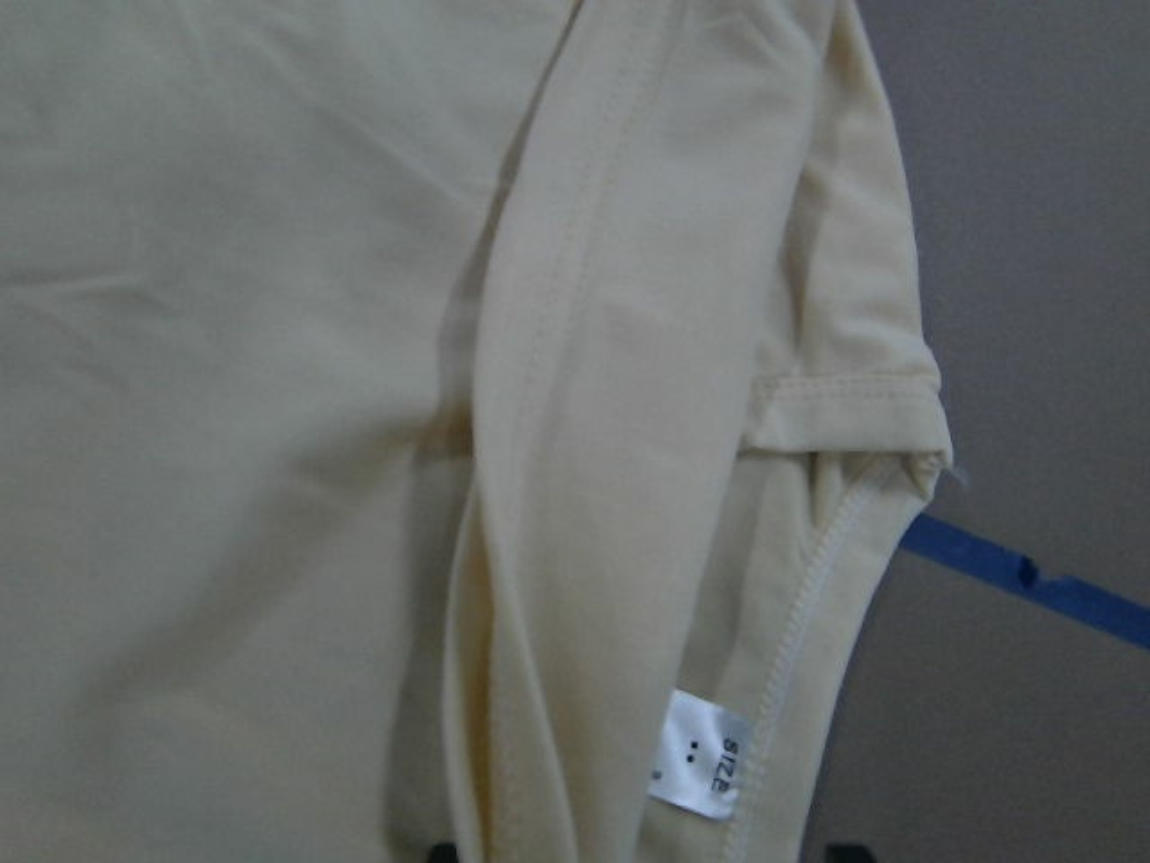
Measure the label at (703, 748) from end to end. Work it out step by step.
True size: about 2.0 cm
Edge pixels: (689, 811), (713, 706)
Size in the image = sqrt((713 - 689)^2 + (811 - 706)^2) = 108 px
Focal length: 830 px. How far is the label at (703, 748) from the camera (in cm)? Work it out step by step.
Distance from the camera = focal length * true size / size in the image = 830 * 2.0 / 108 = 15.4 cm
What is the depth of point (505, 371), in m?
0.17
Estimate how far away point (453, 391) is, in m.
0.17
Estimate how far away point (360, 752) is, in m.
0.15
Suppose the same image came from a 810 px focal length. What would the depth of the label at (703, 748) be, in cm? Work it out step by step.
Distance from the camera = focal length * true size / size in the image = 810 * 2.0 / 108 = 15.0 cm
